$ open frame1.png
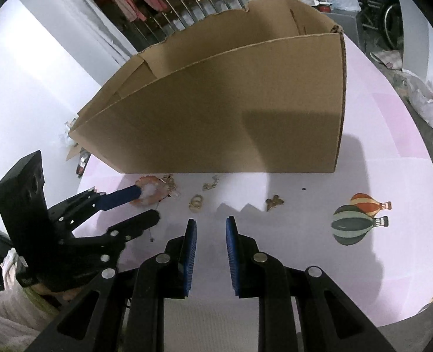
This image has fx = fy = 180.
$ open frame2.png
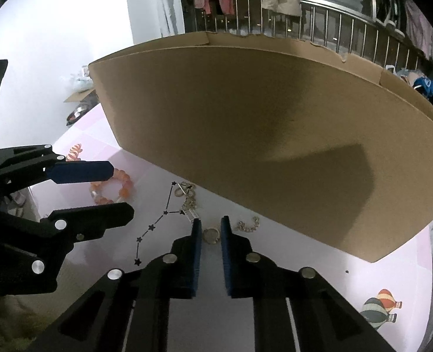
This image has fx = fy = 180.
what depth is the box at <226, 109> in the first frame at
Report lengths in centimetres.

9.8

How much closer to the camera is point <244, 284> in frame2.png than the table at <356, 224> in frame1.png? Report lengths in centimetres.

3.5

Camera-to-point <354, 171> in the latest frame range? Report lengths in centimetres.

6.4

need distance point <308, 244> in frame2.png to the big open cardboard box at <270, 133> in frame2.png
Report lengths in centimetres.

8.9

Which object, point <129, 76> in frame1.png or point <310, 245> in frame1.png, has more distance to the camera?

point <129, 76> in frame1.png

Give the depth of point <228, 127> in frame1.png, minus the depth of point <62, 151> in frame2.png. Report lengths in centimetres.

-10.9

